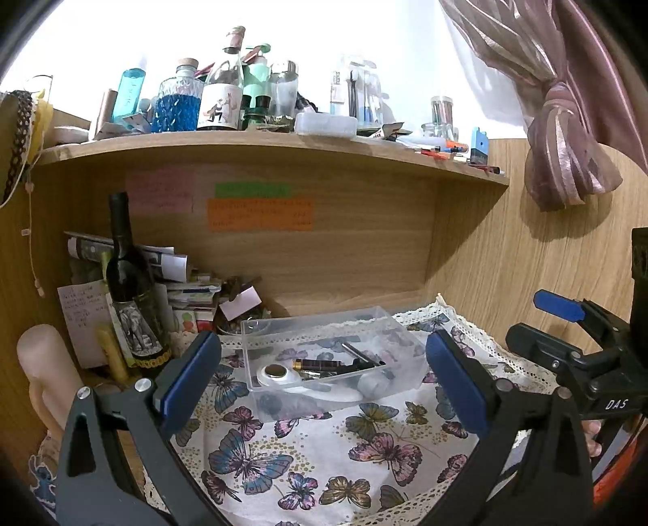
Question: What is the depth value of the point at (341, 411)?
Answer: It's about 29.5cm away.

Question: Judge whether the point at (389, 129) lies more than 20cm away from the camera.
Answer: Yes

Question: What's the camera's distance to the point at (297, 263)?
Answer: 50.6cm, roughly.

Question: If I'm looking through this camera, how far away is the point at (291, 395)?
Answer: The depth is 26.1cm.

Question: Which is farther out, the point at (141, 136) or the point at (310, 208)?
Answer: The point at (310, 208), by depth.

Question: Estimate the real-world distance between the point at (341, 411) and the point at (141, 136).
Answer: Just about 40.9cm.

